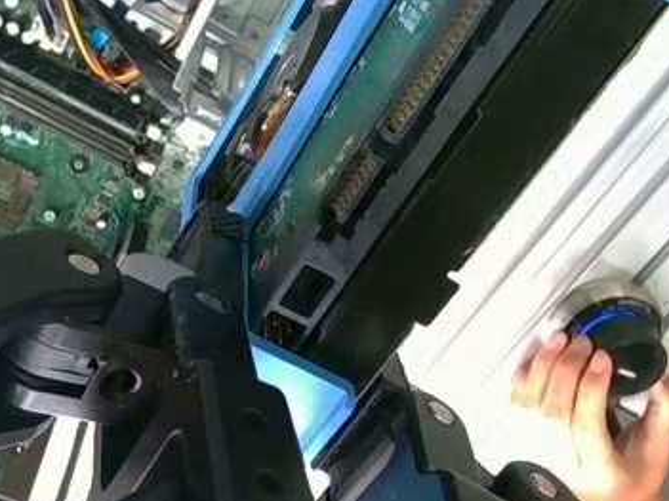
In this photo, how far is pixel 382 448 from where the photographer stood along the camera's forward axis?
0.423 feet

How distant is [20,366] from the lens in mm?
102

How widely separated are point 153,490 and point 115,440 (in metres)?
0.026

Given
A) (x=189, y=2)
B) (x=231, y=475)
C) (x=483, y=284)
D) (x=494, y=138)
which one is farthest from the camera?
(x=483, y=284)

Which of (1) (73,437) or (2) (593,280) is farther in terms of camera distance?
(2) (593,280)

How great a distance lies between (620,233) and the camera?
1.681ft

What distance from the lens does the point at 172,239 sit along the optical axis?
460mm

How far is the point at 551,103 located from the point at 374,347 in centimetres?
4.7

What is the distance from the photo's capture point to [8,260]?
97 mm

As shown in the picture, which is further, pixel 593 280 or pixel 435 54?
pixel 593 280

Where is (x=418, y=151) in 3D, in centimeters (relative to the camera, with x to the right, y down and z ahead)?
(1.2, -1.5, 12.0)

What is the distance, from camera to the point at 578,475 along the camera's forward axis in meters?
0.510

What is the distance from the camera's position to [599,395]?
0.473 metres

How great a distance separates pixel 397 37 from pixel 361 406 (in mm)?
63

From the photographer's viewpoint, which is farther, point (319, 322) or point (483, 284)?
point (483, 284)

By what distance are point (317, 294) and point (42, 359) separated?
4.7 cm

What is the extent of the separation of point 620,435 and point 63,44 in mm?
428

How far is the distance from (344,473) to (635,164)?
0.412m

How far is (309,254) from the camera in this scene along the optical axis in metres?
0.124

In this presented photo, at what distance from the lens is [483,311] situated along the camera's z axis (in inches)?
20.87

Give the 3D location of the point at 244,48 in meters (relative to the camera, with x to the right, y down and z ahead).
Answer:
(-0.050, -0.110, 0.425)

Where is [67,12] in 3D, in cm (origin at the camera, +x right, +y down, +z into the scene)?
(-12.4, -11.1, 35.0)

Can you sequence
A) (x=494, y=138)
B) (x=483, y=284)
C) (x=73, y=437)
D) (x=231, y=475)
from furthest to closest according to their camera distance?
(x=483, y=284) > (x=73, y=437) > (x=494, y=138) > (x=231, y=475)
